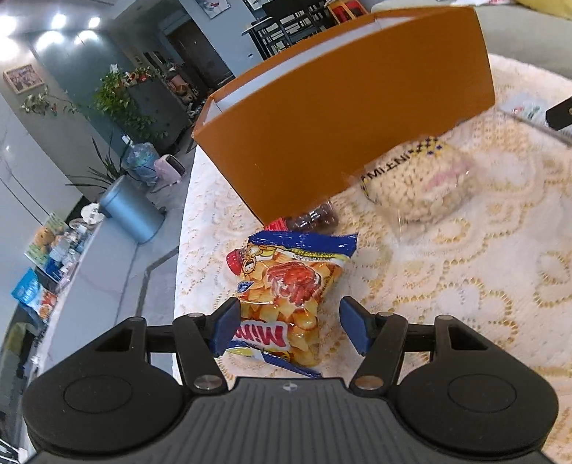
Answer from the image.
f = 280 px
Query: how far is the chip bag at (288, 286) from the dark little packet at (314, 220) in real life
Use meters. Leave out the unit.
Result: 0.082
Query: Which of these is closer to the viewer: the surface at (364, 371) or the chip bag at (288, 286)?
Result: surface at (364, 371)
Query: How much distance separates the camera from the dark little packet at (314, 220)? Use meters. Leave out the unit.
Result: 0.217
Query: Depth difference? the surface at (130, 300) vs. the surface at (335, 253). Use meters. Leave out the unit.
Result: 1.029
Query: For my depth test, please say which of the surface at (454, 337) and the surface at (399, 39) is the farther object.
Result: surface at (399, 39)
Query: Compare the surface at (459, 119) with the surface at (338, 256): which one is closer to the camera?
Result: surface at (338, 256)
